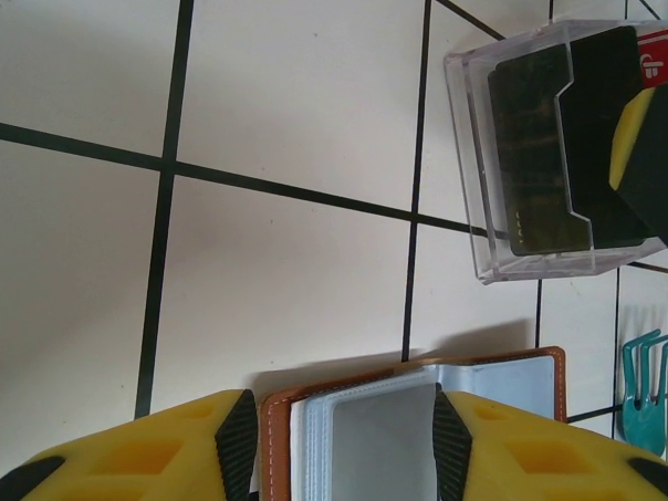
Looking at this photo, what's the depth of pixel [183, 265]?
=> About 5.0 inches.
What's the range from the camera to pixel [628, 342]?
=> Maybe 11.4 inches.
what depth is pixel [498, 165] at
=> 8.3 inches from the camera.
Distance from camera: which is greater, pixel [183, 449] or pixel [545, 133]?
=> The farther one is pixel [545, 133].
Camera distance of pixel [199, 17]?
=> Its depth is about 5.2 inches.
Quick check: how far is pixel [183, 265] from pixel [199, 17]?
=> approx 2.9 inches
how far is pixel [628, 342] from pixel [498, 165] in real life
=> It comes to 7.0 inches.
Depth reading at pixel [61, 351]?
=> The camera is 4.3 inches from pixel [61, 351].
